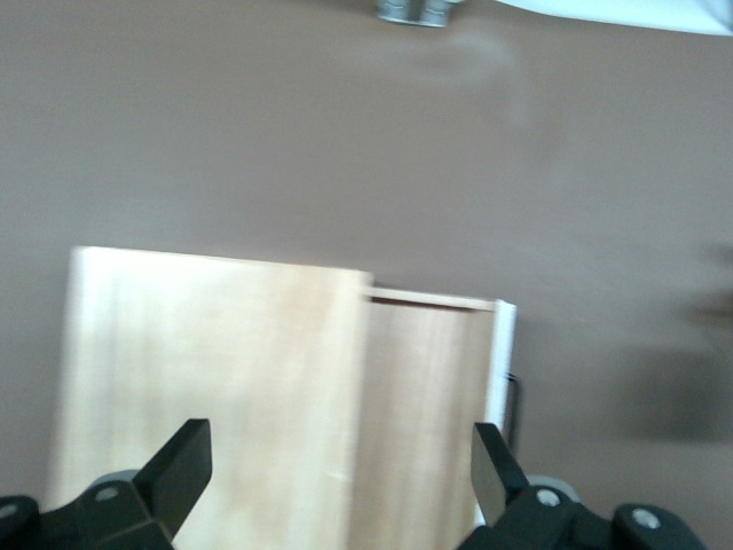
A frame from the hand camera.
**Question:** So is pixel x=582, y=49 further from the camera than 200 cm, would you say? Answer yes or no.
**Answer:** no

**Question:** Say how far pixel x=582, y=49 is from pixel x=511, y=41. (in cm)
**Answer:** That's roughly 10.4 cm.

**Question:** At what distance from the camera does pixel x=511, y=41 appear? (in cm)
**Answer:** It's about 63.2 cm away.

**Question:** Is pixel x=652, y=292 more distant from the camera than 37 cm? Answer yes or no.
**Answer:** yes

**Question:** What depth does the camera see pixel x=100, y=531 at? (in cm)
**Answer:** Roughly 9.3 cm.

**Question:** Report the depth value at pixel x=83, y=355. (in cm)
**Answer:** Pixel x=83, y=355 sits about 38.9 cm away.

**Question:** What depth would a depth sensor at the camera report for pixel x=257, y=252? (in cm)
**Answer:** The camera is 60.9 cm from pixel x=257, y=252.

